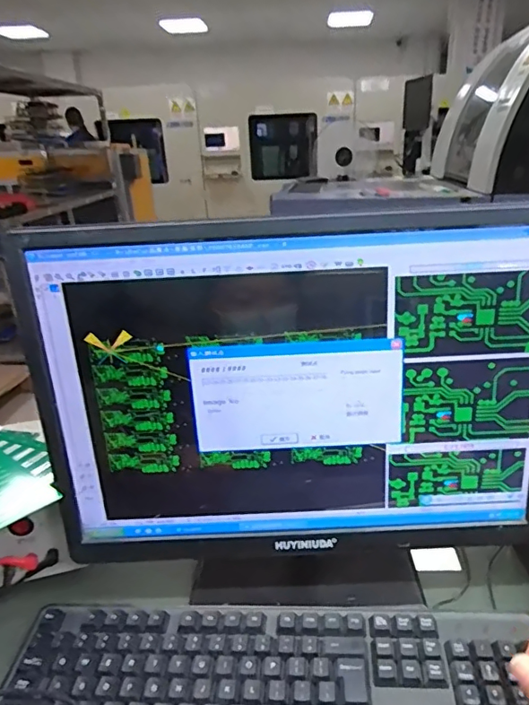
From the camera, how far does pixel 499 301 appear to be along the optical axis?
40.8 centimetres

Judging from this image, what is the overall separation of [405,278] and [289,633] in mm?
304

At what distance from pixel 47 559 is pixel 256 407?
27.7 cm

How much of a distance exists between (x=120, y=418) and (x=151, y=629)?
18.0 cm

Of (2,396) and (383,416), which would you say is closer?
(383,416)

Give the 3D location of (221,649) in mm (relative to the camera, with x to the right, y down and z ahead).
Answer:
(-35, 240, 396)

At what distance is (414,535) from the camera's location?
1.488 feet

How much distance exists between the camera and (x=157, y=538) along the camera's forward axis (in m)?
0.466

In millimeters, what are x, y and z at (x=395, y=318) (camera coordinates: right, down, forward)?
(105, -26, 415)

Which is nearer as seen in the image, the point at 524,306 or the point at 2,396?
the point at 524,306

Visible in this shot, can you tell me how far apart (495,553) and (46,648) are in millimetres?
441

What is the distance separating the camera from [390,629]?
1.310ft

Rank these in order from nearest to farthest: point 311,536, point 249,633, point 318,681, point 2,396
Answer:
1. point 318,681
2. point 249,633
3. point 311,536
4. point 2,396

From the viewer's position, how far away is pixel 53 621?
17.15 inches

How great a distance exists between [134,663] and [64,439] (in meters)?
0.194

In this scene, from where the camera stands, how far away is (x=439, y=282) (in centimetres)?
40.7

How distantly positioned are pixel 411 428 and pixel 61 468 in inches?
12.10

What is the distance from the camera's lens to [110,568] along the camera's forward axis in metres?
0.554

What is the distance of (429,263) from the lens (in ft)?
1.334

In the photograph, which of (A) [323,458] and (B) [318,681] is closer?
(B) [318,681]

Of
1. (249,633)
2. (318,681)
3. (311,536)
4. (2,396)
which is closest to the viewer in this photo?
(318,681)

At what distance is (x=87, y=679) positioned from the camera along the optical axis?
0.387 m

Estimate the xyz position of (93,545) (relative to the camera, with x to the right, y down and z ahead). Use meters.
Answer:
(-0.158, 0.179, 0.471)
